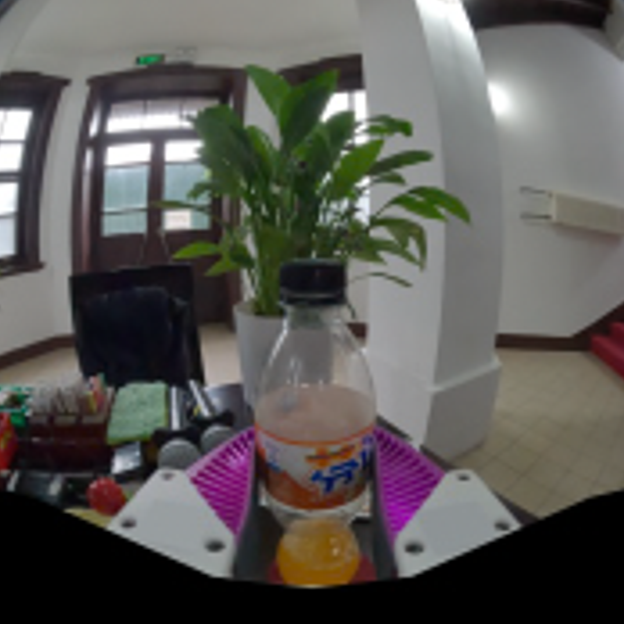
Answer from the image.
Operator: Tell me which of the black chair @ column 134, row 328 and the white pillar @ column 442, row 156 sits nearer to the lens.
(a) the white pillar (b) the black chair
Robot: (b)
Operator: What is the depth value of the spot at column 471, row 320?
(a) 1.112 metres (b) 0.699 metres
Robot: (a)
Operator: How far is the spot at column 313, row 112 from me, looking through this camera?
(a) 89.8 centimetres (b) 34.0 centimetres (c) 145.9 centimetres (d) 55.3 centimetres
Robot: (b)
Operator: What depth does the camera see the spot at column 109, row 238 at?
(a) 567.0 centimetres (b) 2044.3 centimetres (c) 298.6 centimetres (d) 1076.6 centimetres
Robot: (c)
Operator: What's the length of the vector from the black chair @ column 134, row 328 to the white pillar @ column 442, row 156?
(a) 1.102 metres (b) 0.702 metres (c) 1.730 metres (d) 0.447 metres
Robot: (a)
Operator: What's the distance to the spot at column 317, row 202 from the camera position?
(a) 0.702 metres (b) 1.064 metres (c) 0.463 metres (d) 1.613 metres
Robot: (c)
